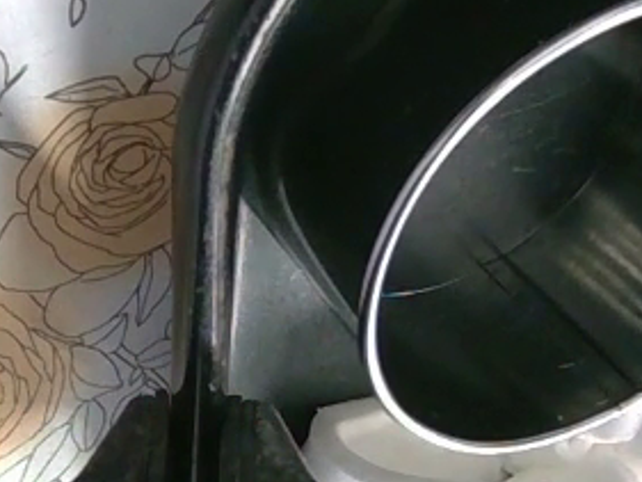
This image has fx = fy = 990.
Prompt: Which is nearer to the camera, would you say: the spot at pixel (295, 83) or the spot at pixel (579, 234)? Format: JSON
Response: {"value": "spot at pixel (295, 83)"}

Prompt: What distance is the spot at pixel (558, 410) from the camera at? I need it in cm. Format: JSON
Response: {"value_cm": 14.4}

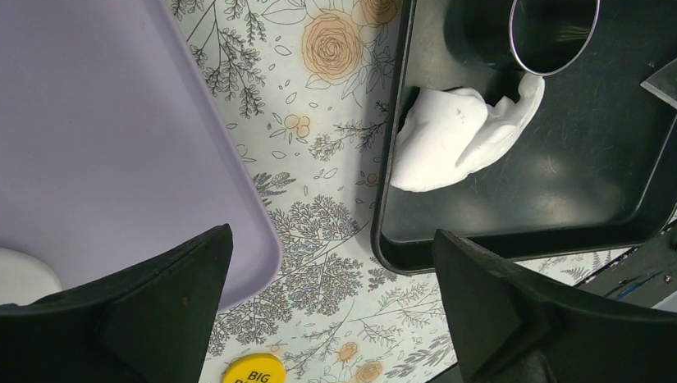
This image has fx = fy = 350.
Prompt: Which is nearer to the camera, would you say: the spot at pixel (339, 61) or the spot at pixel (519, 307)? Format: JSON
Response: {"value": "spot at pixel (519, 307)"}

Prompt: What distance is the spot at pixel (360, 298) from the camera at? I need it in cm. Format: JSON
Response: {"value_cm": 29.3}

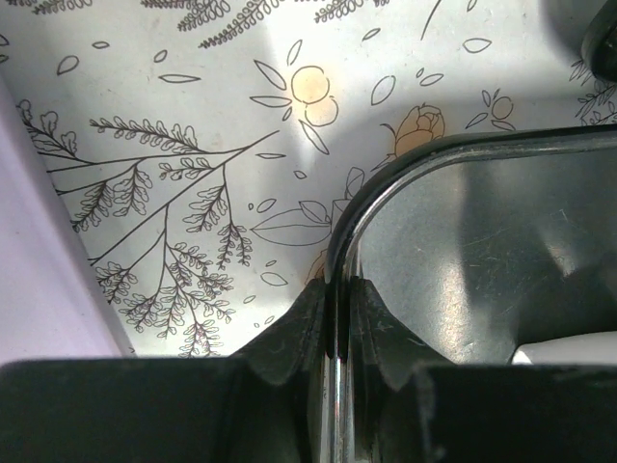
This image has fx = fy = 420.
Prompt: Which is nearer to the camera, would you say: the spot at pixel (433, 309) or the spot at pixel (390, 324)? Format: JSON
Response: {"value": "spot at pixel (390, 324)"}

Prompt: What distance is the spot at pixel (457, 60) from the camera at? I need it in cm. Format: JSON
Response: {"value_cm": 11.8}

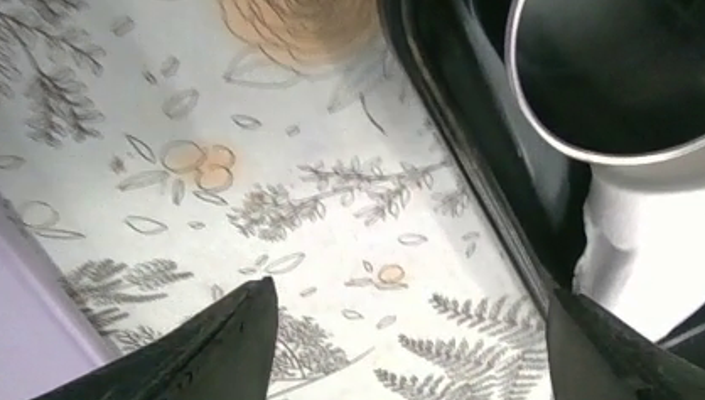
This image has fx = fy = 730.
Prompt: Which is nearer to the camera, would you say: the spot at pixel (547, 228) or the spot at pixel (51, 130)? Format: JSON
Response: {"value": "spot at pixel (51, 130)"}

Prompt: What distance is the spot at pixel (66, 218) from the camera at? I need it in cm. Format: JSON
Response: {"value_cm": 18.0}

